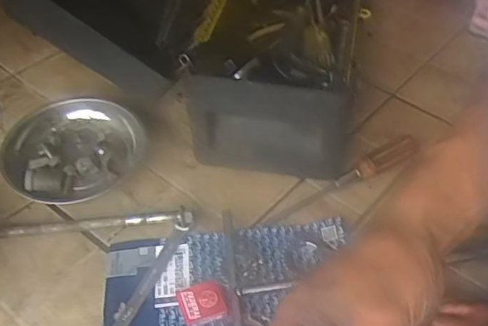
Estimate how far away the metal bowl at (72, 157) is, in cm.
58.2
